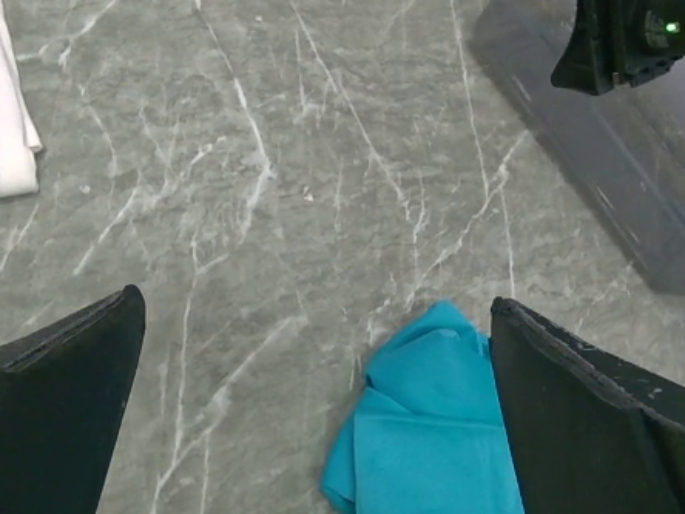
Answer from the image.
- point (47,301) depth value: 39.3 centimetres
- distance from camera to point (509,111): 67.7 centimetres
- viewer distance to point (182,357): 41.6 centimetres
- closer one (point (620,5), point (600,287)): point (620,5)
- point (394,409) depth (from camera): 41.0 centimetres
